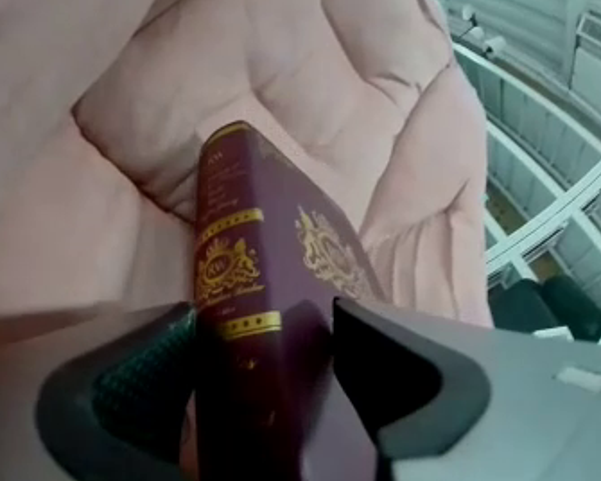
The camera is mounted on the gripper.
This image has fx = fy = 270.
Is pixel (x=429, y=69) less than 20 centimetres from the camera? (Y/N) N
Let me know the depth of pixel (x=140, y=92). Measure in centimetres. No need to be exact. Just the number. 14
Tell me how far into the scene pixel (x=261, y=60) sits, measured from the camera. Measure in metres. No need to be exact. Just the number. 0.21
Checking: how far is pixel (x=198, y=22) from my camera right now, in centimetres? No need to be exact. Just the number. 15
